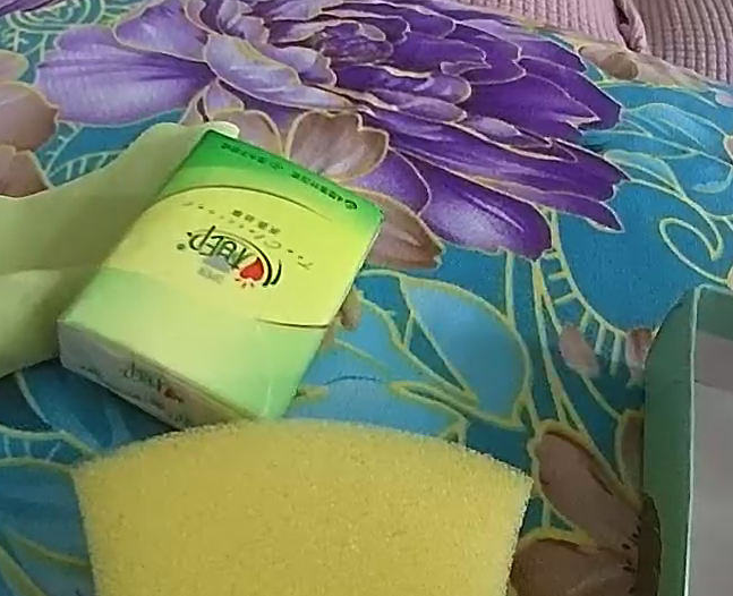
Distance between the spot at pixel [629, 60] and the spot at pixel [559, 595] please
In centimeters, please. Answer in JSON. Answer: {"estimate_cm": 22.9}
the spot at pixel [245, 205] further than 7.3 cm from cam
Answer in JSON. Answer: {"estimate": true}
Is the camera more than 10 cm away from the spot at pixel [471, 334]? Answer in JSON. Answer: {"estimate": true}
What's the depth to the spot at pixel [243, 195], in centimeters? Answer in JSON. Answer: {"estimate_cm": 14.8}
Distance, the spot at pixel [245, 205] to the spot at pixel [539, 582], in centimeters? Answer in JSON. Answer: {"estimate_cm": 9.7}
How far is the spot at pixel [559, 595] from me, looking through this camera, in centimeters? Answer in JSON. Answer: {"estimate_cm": 12.3}
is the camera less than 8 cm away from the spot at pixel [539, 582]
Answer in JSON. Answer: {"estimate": false}
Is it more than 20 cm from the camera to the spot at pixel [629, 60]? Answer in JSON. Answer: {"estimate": true}
